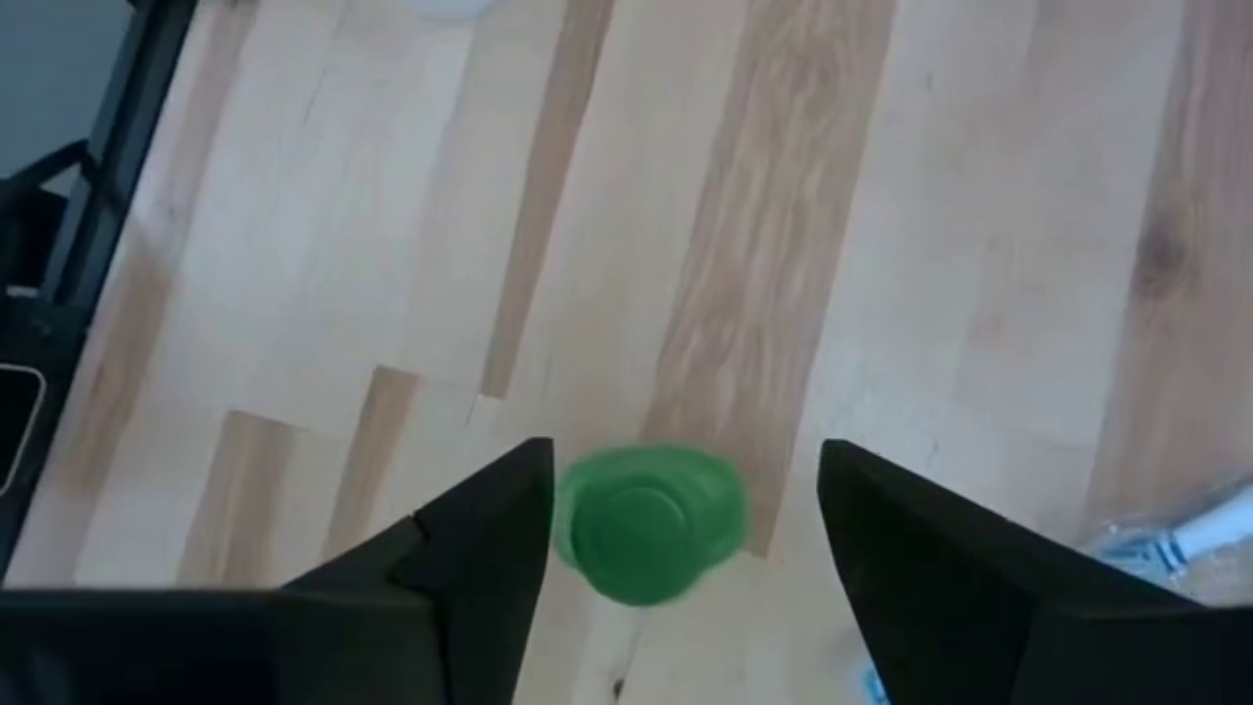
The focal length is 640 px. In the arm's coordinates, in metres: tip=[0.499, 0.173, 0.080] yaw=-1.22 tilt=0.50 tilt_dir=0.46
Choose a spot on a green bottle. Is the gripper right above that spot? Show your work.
Green bottle: pixel (650, 498)
Spot straight below the gripper: (687, 463)
Error right in the image ≈ -0.006 m
Error up in the image ≈ -0.005 m
Image right, in the arm's axes = (cos(yaw), sin(yaw)) = (cos(-1.22), sin(-1.22)) = (0.344, -0.939)
Image up, in the arm's axes = (-sin(yaw), cos(yaw)) = (0.939, 0.344)
Move = error right × image right + error up × image up = -0.006 × (0.344, -0.939) + (-0.005) × (0.939, 0.344) = (-0.007, 0.004) m
Goal = tip + move = (0.499, 0.173) + (-0.007, 0.004) = (0.492, 0.177) m
Length of the move = √((-0.007)² + 0.004²) = 0.008 m
Lined up (within 0.02 m)? 0.008 < 0.02, so yes
